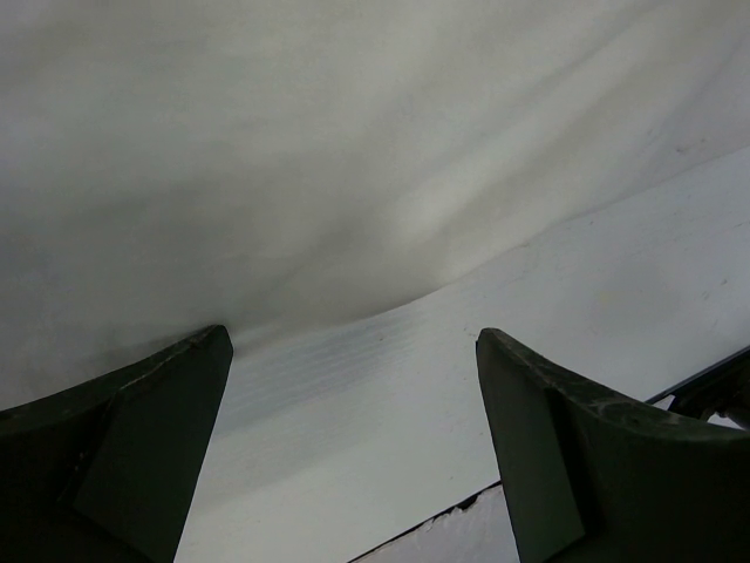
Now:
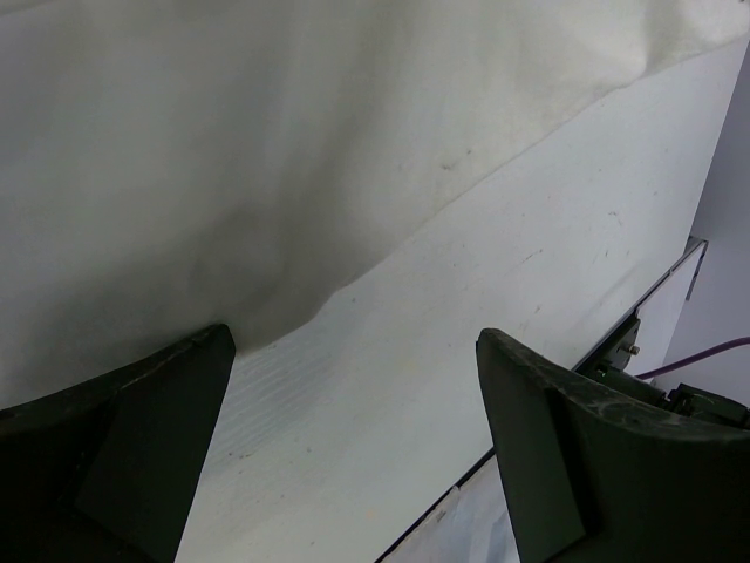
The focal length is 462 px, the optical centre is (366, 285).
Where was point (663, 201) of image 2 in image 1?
out of view
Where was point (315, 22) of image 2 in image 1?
out of view
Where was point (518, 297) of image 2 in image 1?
[711, 263]
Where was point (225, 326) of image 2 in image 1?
on the gripper
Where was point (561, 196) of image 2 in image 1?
out of view
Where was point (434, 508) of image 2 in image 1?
hidden
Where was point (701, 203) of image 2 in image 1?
out of view
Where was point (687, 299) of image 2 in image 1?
out of view
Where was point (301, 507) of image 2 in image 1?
hidden
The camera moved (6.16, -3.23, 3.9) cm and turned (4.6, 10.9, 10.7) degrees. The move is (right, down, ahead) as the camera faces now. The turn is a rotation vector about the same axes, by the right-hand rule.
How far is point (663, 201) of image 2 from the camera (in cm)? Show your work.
Match in image 1: out of view, so can't triangulate
Depth ~ 41.8 cm
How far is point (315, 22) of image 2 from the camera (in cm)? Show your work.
Match in image 1: out of view, so can't triangulate
Depth ~ 13.2 cm
